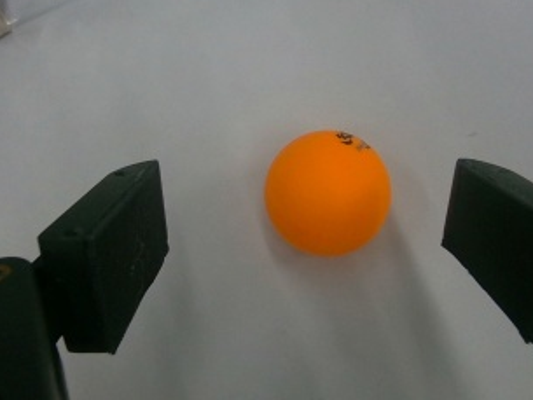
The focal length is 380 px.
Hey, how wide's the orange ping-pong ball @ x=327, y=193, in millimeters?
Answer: I'd say 38 mm.
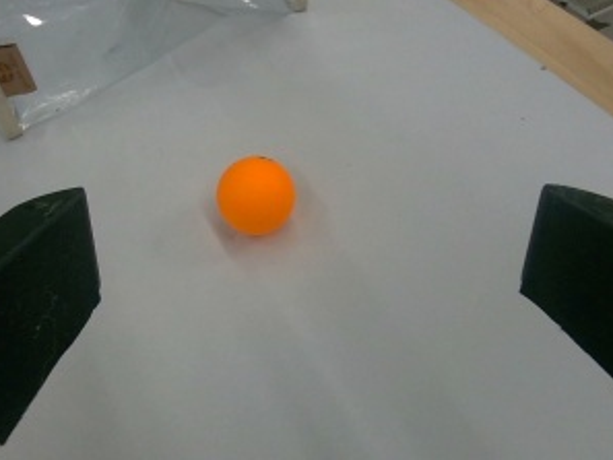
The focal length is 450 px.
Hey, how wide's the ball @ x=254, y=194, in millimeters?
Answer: I'd say 40 mm.
